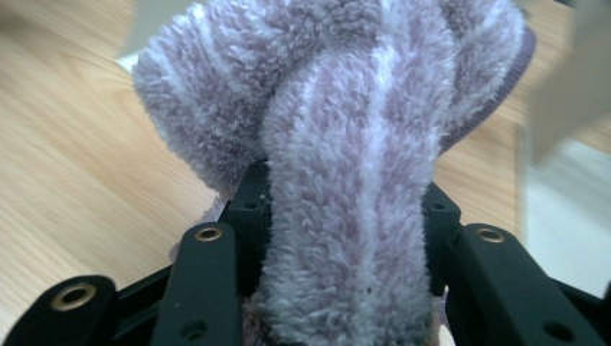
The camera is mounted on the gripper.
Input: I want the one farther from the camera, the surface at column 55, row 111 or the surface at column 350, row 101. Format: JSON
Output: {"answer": "surface at column 55, row 111"}
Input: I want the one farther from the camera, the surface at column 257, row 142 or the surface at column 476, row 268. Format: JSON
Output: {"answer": "surface at column 257, row 142"}
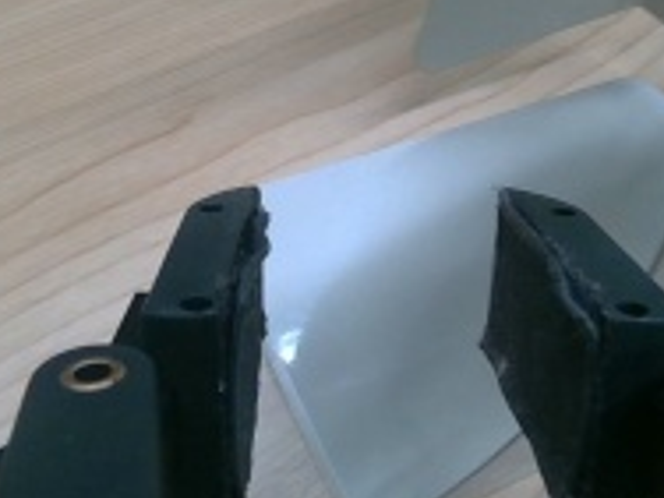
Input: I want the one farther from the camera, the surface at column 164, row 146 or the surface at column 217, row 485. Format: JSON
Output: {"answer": "surface at column 164, row 146"}
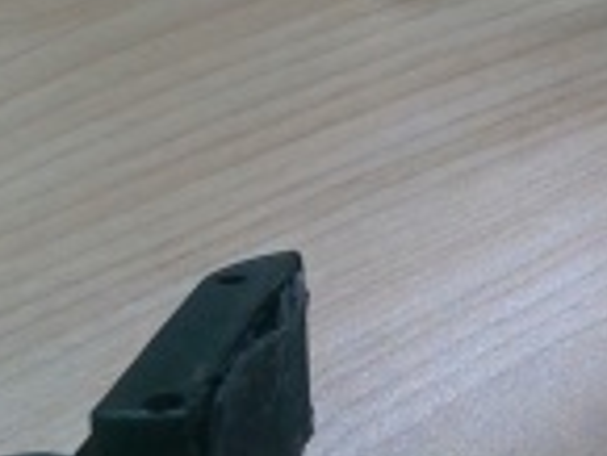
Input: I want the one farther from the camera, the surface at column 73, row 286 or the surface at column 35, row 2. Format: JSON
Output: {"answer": "surface at column 35, row 2"}
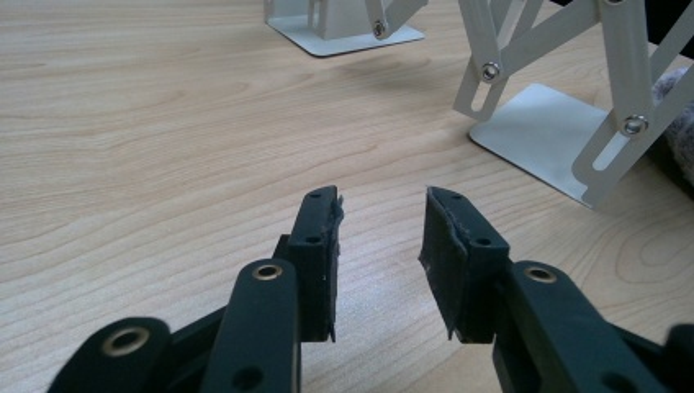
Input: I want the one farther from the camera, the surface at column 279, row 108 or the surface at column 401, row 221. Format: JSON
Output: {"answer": "surface at column 279, row 108"}
